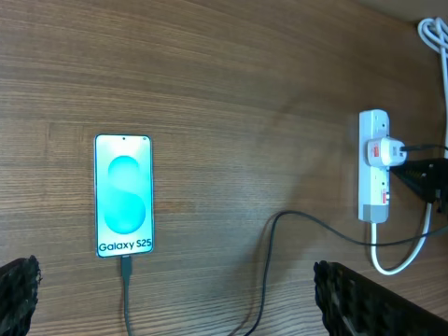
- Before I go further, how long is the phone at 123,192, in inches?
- Maybe 5.6in.
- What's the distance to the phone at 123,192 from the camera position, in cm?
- 36.7cm from the camera.
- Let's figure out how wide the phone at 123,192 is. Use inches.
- Best guess: 2.7in.
